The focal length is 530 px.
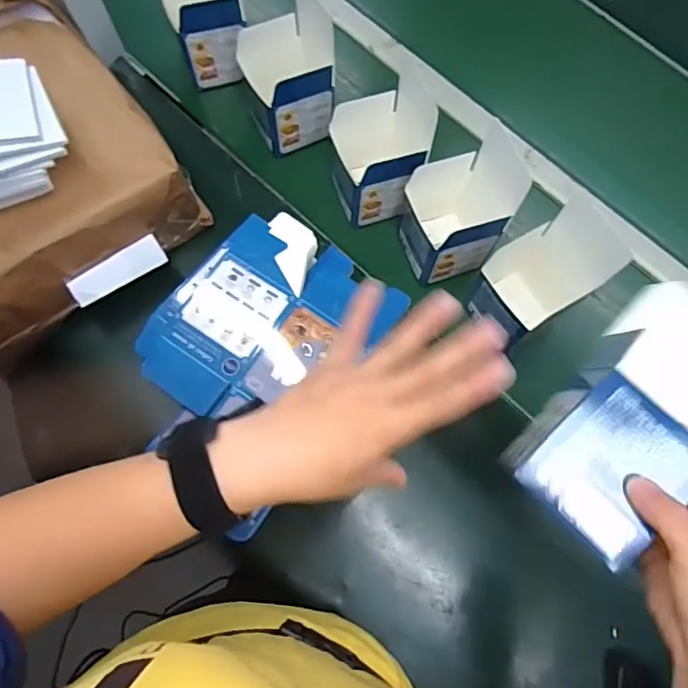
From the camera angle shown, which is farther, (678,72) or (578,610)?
(678,72)

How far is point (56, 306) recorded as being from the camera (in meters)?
0.562

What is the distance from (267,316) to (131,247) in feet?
0.692

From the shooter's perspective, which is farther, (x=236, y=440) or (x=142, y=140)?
(x=142, y=140)

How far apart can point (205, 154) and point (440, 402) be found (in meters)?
0.498

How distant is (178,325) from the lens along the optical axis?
1.510 feet

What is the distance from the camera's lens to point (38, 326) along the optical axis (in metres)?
0.567

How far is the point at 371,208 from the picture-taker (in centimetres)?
61.0

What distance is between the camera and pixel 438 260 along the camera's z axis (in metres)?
0.578

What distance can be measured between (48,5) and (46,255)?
0.283 meters

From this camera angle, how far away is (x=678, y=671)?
0.994 ft

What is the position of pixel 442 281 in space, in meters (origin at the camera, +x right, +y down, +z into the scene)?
(0.117, -0.074, 0.622)

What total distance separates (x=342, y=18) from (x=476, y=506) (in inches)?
26.41

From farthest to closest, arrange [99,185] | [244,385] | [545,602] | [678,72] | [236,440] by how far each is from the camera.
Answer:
[678,72] > [545,602] > [99,185] > [244,385] > [236,440]

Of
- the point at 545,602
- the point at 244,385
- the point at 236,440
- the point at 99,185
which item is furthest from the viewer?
the point at 545,602

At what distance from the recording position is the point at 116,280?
0.572m

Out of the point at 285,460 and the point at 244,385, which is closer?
the point at 285,460

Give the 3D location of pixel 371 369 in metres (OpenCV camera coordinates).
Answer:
(0.017, 0.015, 0.318)

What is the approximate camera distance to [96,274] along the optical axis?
22.12 inches

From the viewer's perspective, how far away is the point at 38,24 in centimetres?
58.2

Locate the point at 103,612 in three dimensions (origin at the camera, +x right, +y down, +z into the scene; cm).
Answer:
(-25.6, 28.7, 59.2)

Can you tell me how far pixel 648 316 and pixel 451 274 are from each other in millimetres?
265

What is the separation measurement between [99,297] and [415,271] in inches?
13.62
